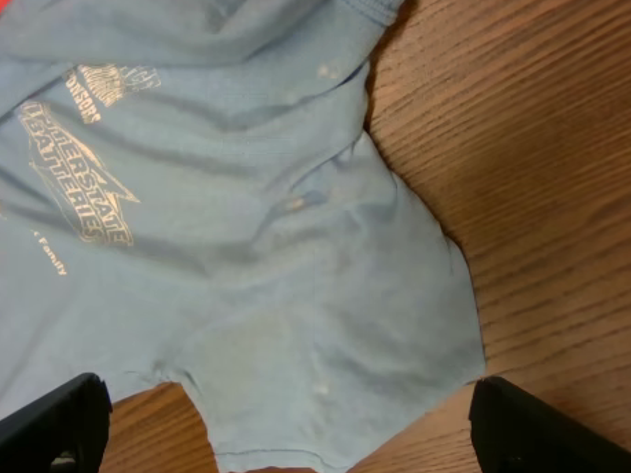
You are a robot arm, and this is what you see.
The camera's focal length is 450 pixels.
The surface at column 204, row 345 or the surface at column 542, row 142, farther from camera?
The surface at column 204, row 345

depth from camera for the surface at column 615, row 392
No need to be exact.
10 inches

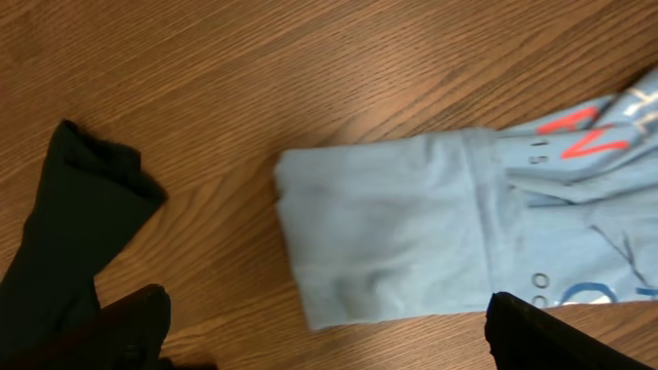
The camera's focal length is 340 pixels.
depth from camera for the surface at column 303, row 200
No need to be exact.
12 inches

